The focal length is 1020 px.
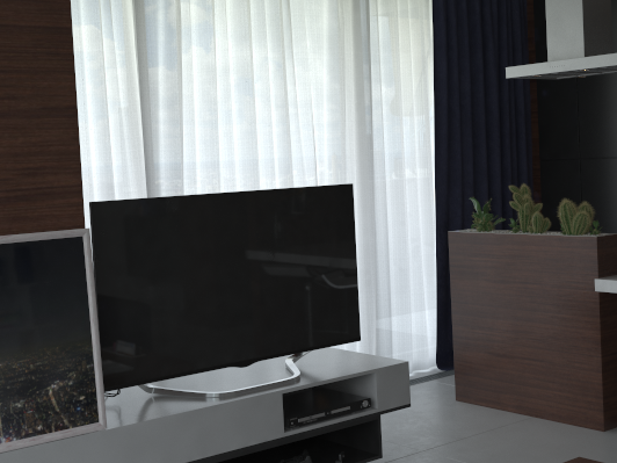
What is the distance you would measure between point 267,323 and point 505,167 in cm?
318

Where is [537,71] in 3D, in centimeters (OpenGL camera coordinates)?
(123, 86, -539)

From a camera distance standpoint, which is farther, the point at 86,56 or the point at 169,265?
the point at 86,56

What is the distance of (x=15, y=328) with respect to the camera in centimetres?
347

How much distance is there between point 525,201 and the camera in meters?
5.32

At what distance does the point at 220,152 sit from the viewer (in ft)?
18.7

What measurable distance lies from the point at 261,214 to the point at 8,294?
3.76 feet

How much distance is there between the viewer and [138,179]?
5418 mm

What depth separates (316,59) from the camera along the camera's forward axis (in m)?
6.04

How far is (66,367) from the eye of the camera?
11.7ft

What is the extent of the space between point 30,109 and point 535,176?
14.5 feet

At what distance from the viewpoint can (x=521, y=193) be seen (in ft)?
17.7

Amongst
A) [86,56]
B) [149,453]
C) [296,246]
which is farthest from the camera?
[86,56]

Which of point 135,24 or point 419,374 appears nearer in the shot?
point 135,24

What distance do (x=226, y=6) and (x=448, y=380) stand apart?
2.61 metres

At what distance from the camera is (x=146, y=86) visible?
5399mm

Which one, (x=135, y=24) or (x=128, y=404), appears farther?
(x=135, y=24)

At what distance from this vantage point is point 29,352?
138 inches

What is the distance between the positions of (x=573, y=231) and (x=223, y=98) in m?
2.04

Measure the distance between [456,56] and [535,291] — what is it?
6.62ft

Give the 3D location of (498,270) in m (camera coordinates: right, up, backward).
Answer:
(1.02, -0.21, -5.44)

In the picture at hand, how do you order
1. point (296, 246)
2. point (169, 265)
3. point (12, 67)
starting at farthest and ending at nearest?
point (296, 246) → point (169, 265) → point (12, 67)

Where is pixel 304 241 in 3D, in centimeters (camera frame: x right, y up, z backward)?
(-1, -4, -438)
